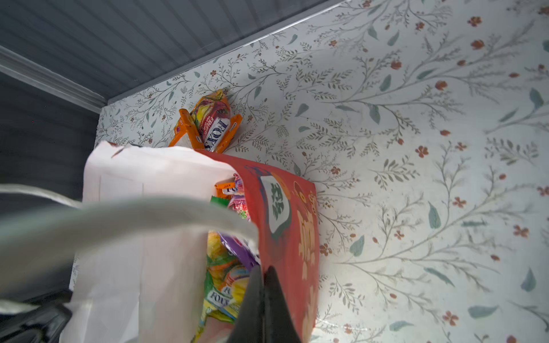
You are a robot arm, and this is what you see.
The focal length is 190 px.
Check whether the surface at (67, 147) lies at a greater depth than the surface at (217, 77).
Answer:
yes
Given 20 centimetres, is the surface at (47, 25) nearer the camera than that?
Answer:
no
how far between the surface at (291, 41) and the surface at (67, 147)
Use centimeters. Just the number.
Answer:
76.7
